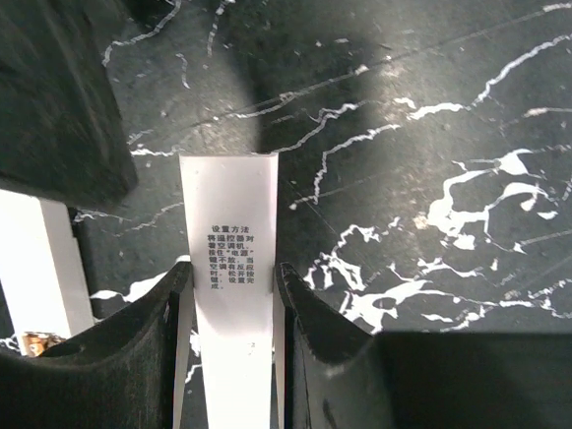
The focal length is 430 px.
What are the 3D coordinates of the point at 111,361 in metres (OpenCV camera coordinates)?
(-0.025, 0.022, 0.060)

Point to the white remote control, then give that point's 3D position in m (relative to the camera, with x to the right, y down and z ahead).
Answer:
[229,226], at (-0.018, 0.004, 0.136)

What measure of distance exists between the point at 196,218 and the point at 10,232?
0.097 m

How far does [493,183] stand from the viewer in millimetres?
167

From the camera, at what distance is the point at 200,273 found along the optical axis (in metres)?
0.146

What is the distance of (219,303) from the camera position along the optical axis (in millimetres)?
154

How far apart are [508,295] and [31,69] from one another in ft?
0.601

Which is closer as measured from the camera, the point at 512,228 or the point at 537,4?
the point at 537,4

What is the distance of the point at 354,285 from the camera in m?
0.187

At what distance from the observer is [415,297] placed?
0.606ft

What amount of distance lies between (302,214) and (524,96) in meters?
0.091

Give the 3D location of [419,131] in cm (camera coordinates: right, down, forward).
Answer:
(5.0, -3.1, 16.4)

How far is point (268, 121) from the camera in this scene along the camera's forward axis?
0.555ft

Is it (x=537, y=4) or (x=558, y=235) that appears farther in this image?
(x=558, y=235)

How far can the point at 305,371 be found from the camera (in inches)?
2.48

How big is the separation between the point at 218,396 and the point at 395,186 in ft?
0.383

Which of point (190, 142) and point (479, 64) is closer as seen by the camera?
point (479, 64)

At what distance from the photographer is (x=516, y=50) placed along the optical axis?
15.2cm
